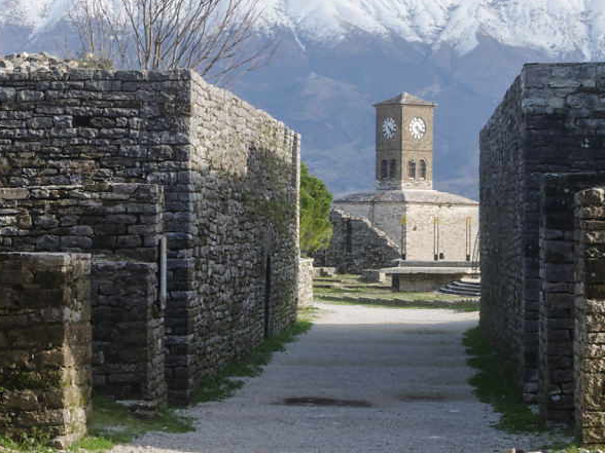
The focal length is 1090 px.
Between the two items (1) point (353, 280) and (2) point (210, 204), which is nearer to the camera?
(2) point (210, 204)

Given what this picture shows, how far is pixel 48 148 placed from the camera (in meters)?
12.6

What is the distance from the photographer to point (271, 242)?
19853mm

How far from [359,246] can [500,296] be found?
33.6 meters

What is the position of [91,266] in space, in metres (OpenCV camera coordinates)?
(-2.03, 0.38, 10.37)

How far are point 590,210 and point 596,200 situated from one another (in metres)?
0.10

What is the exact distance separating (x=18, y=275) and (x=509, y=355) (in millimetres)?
8774

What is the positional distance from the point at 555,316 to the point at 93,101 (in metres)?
5.85

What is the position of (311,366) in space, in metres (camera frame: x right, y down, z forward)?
(0.13, 2.17, 16.83)

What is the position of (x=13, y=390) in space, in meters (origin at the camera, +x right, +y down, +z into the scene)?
(-2.30, 1.31, 8.60)

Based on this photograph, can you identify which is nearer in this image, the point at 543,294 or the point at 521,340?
the point at 543,294

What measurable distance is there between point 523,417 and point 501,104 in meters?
6.93

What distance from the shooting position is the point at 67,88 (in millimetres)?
12680

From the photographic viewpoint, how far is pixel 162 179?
12723 mm

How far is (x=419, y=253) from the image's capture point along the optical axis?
79596mm

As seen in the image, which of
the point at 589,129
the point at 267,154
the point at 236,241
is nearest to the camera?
the point at 589,129

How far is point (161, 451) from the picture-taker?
933 cm

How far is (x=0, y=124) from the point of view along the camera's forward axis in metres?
12.7

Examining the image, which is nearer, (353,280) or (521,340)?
(521,340)

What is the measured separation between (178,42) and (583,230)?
19829 mm

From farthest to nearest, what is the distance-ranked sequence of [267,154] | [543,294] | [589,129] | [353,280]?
[353,280] → [267,154] → [589,129] → [543,294]

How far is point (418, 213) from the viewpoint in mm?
79343

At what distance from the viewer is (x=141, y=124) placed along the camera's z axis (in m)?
12.7
